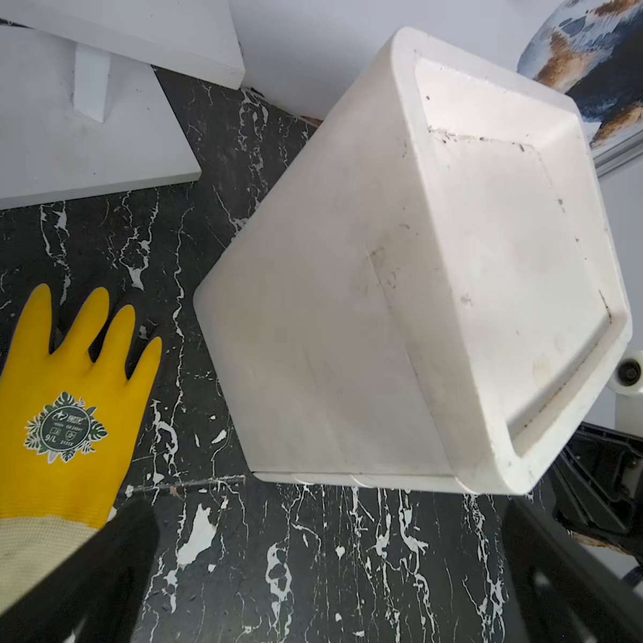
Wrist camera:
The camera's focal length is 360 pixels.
Q: How far the fingers are from the yellow glove at pixel column 44, row 456? Report lengths in cm.
A: The yellow glove at pixel column 44, row 456 lies roughly 23.7 centimetres from the fingertips.
